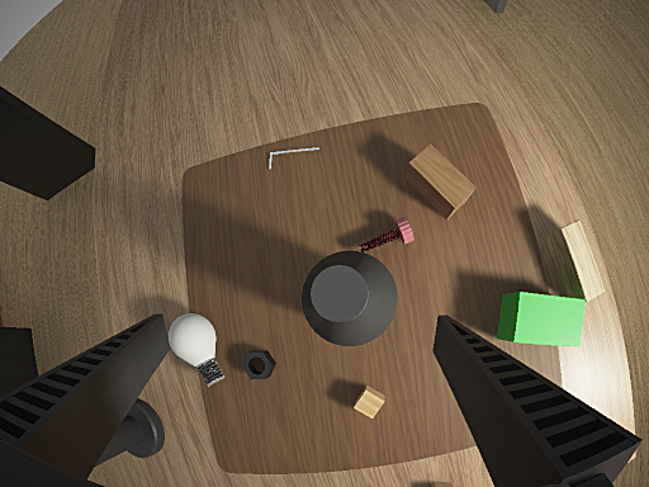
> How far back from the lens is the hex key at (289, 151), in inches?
16.1 in
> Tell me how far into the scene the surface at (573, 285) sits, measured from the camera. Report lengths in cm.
29.5 cm
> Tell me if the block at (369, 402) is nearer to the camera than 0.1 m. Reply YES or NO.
NO
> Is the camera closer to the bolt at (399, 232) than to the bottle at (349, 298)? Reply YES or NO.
NO
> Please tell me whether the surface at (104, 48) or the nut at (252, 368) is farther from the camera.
The surface at (104, 48)
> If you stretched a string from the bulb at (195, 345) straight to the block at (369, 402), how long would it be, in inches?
7.8 in
